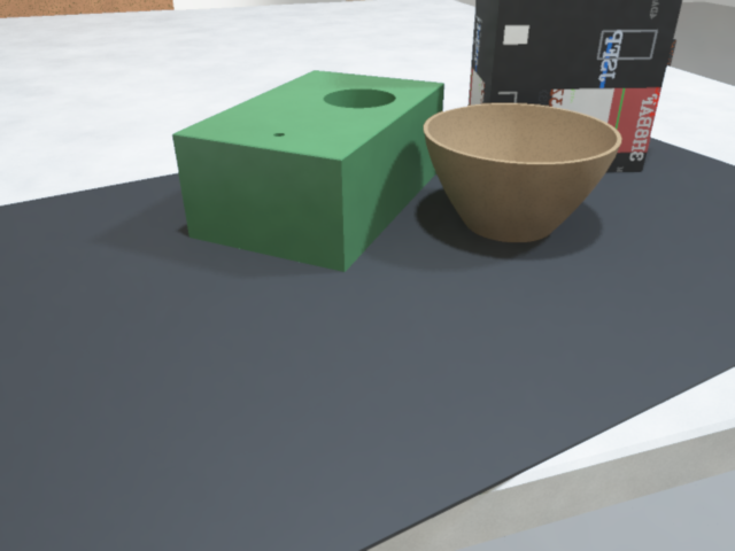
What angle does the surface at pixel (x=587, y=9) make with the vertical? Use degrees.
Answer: Approx. 0 deg.
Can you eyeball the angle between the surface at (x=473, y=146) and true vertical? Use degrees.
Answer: Approx. 25 deg.
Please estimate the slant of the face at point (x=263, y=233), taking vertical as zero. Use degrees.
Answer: Approx. 0 deg.
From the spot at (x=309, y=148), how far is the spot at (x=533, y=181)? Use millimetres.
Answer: Approx. 102 mm.
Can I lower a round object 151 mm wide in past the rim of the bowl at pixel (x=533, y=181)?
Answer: No.
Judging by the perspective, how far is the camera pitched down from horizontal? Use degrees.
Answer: Approx. 31 deg.
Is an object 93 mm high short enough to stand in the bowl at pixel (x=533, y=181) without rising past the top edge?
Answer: No.
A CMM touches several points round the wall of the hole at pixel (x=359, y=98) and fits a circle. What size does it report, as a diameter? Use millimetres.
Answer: Approx. 41 mm.
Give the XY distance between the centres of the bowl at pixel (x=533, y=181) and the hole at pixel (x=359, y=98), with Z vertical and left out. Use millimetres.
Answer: Approx. 93 mm.
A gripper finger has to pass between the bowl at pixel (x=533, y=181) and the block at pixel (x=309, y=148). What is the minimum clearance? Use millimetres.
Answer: Approx. 11 mm.
